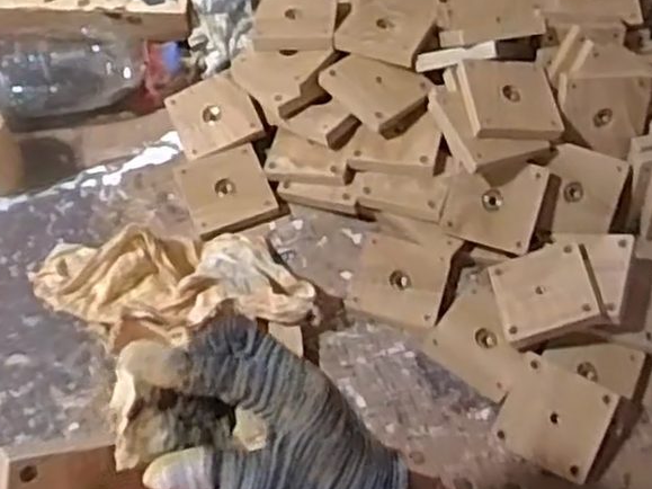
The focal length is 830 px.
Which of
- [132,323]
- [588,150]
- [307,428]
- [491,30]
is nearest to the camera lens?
[307,428]

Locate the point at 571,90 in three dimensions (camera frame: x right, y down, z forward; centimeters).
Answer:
(22.7, -14.2, 76.1)

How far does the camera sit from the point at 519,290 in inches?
29.00

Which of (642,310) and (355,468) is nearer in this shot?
(355,468)

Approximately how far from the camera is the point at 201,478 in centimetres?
40.5

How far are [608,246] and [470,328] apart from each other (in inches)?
5.68

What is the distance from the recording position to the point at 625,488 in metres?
0.680

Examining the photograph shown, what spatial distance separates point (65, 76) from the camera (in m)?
0.825

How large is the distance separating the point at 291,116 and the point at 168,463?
47.1 centimetres

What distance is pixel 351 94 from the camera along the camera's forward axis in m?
0.800

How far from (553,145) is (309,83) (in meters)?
0.239

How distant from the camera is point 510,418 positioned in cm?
70.0

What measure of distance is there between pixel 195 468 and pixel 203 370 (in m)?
0.047

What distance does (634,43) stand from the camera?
83.1cm

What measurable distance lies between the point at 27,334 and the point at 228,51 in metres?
0.345

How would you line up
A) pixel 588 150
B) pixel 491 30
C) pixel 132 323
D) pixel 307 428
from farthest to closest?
1. pixel 491 30
2. pixel 588 150
3. pixel 132 323
4. pixel 307 428

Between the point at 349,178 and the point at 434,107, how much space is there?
108 mm

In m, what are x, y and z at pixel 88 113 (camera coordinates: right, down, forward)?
(-0.246, -0.136, 0.858)

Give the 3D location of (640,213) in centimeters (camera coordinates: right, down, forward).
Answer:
(30.4, -3.0, 79.8)

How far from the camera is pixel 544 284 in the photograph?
28.66 inches

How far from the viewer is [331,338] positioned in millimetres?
747

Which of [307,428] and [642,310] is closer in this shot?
[307,428]

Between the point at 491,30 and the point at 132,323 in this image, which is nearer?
the point at 132,323
